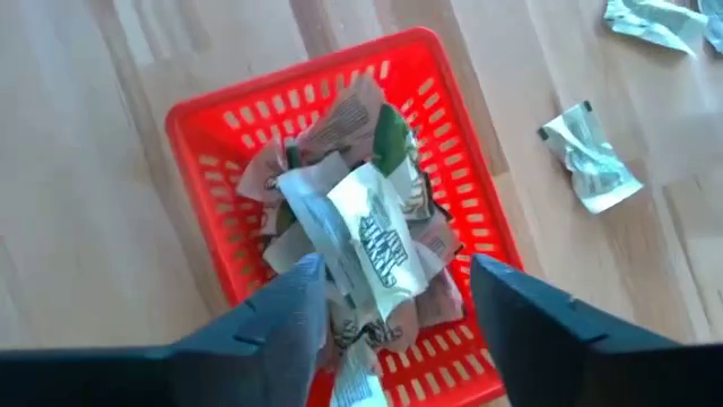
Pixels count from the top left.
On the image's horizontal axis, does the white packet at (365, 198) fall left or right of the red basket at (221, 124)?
right
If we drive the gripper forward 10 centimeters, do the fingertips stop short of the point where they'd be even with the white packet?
No.
